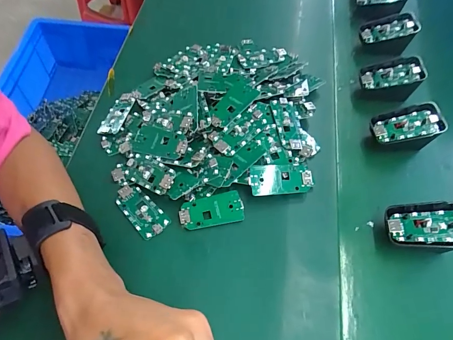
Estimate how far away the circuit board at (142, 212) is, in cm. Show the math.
Edges: (120, 187), (160, 233)
Real span ≈ 6.2 cm
Span in the image = √((160 - 120)² + (233 - 187)²) = 61 px
Focal length ≈ 310 px
Depth = focal length × real span / span in the image = 310 × 6.2 / 61 = 31.5 cm
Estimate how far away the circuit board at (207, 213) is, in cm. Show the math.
Edges: (178, 217), (243, 205)
Real span ≈ 6.6 cm
Span in the image = √((243 - 178)² + (217 - 205)²) = 66 px
Depth = focal length × real span / span in the image = 310 × 6.6 / 66 = 31.0 cm
